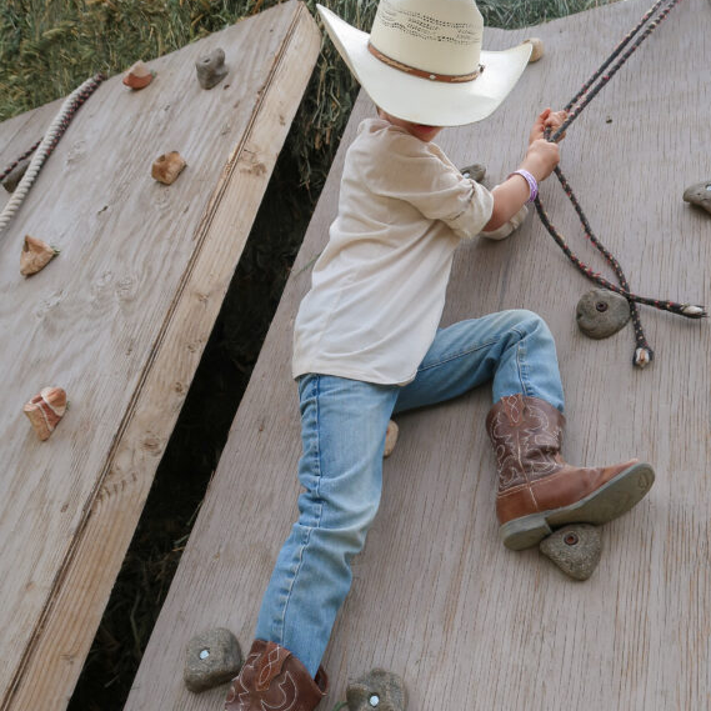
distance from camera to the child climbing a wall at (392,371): 49 inches
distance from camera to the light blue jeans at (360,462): 47 inches
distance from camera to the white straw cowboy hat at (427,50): 49 inches
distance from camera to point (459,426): 52 inches
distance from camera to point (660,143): 57 inches
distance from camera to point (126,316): 60 inches
